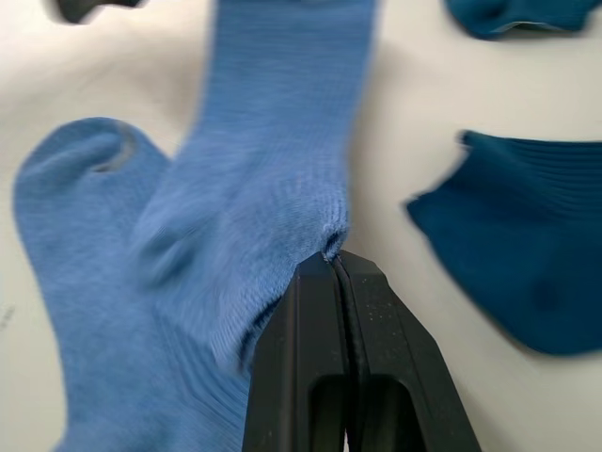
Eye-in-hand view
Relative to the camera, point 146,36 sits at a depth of 260 mm.
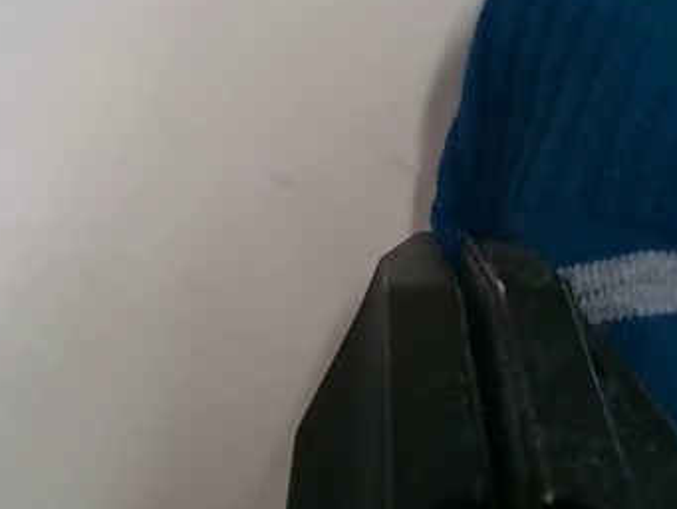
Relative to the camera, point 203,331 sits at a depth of 102 mm.
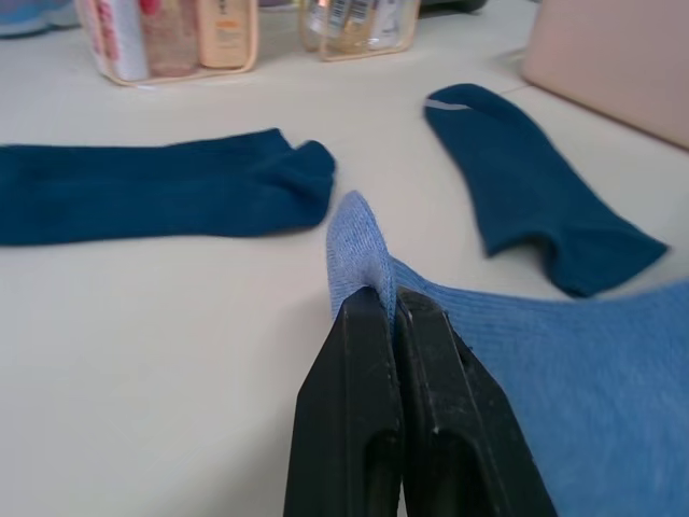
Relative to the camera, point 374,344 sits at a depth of 69 mm.
